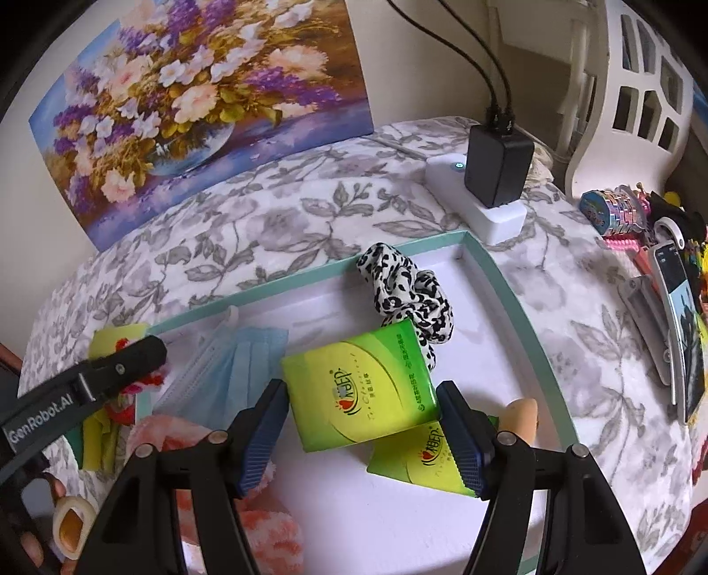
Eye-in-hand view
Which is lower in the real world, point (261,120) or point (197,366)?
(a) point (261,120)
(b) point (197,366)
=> b
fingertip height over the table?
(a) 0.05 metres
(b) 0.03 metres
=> a
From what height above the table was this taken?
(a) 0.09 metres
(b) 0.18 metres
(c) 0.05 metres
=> b
